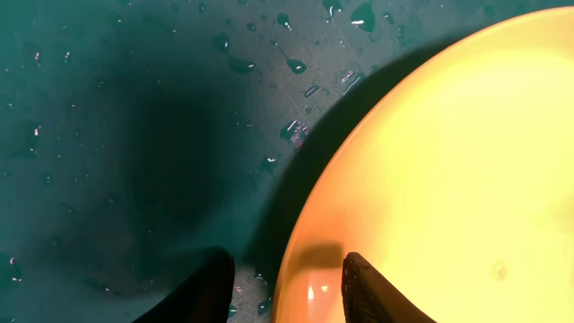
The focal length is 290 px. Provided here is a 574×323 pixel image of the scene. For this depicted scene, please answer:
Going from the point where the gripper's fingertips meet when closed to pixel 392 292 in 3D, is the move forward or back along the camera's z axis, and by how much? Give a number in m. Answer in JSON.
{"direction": "back", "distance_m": 0.029}

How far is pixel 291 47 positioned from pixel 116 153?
6.3 cm

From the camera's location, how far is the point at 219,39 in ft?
0.286

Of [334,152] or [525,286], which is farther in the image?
[525,286]

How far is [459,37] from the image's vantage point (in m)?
0.101

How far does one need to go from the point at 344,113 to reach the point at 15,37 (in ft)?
0.317

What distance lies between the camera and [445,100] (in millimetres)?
100

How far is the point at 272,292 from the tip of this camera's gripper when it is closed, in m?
0.015

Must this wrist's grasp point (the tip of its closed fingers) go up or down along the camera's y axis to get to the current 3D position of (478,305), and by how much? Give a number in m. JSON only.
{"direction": "down", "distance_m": 0.026}

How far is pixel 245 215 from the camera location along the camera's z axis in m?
0.097

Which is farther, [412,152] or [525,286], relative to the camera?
[525,286]

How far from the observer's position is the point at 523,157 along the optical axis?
0.112 meters

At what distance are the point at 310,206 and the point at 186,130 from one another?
4.6 centimetres

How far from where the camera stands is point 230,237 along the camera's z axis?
0.097 m

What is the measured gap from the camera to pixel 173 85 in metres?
0.087

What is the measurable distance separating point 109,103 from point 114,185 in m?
0.024

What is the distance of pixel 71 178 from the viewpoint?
0.086m

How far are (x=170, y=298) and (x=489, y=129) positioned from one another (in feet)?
0.381

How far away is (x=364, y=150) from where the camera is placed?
0.097m

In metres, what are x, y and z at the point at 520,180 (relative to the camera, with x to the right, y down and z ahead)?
(0.092, 0.007, 0.114)

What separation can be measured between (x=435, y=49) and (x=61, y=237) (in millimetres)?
135

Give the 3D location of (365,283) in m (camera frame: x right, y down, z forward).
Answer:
(0.019, 0.030, 0.072)

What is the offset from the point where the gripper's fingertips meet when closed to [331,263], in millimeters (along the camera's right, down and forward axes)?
(16, 2, 6)

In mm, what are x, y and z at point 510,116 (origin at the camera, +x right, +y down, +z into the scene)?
(83, -17, 107)
